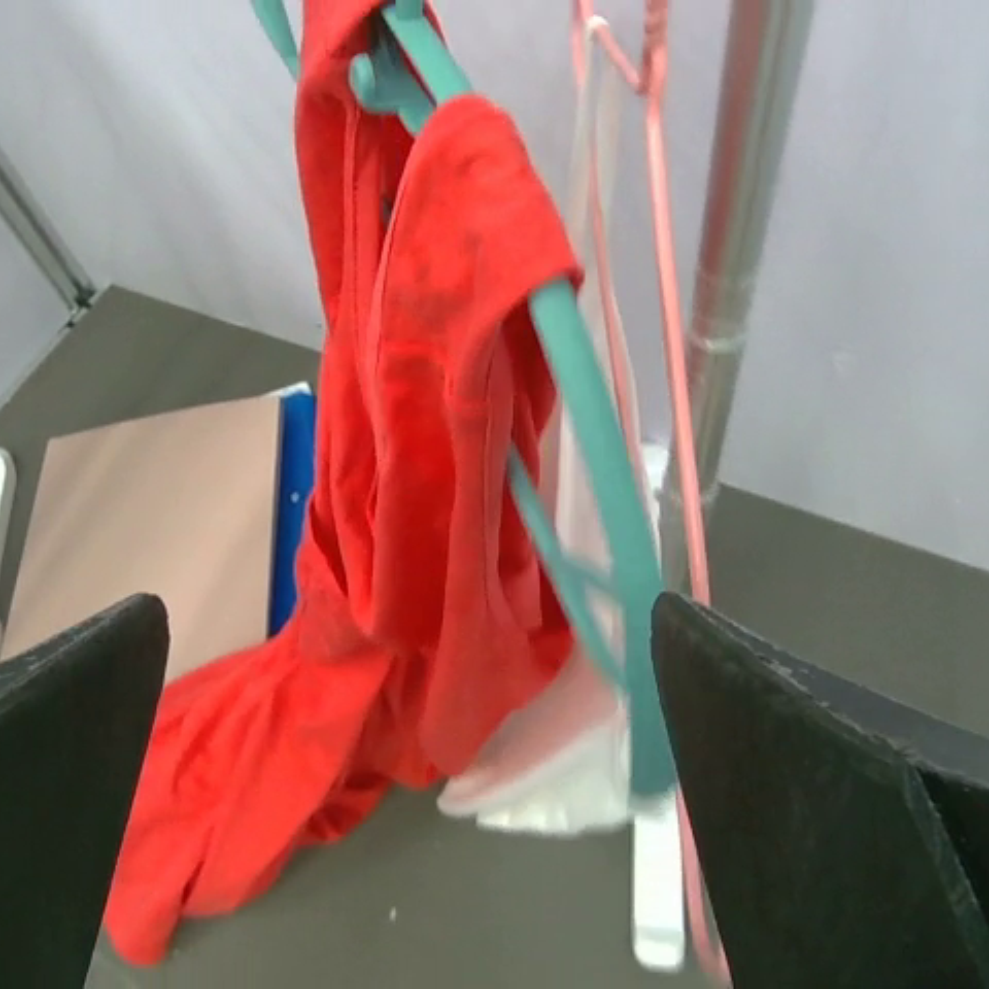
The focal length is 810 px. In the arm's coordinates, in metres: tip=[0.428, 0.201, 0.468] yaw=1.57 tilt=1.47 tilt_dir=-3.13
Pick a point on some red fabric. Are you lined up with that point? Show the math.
Red fabric: pixel (425, 629)
Where the gripper would land if lowered straight down: (503, 916)
Error right in the picture ≈ -0.016 m
Error up in the picture ≈ 0.071 m
Picture right, in the arm's axes = (cos(yaw), sin(yaw)) = (cos(1.57), sin(1.57)) = (0.001, 1.000)
Picture up, in the arm's axes = (-sin(yaw), cos(yaw)) = (-1.000, 0.001)
Move = error right × picture right + error up × picture up = -0.016 × (0.001, 1.000) + 0.071 × (-1.000, 0.001) = (-0.071, -0.016) m
Target = tip + move = (0.428, 0.201) + (-0.071, -0.016) = (0.357, 0.185) m
Distance to move = √((-0.071)² + (-0.016)²) = 0.073 m
Lined up (within 0.02 m)? 0.073 ≥ 0.02, so no
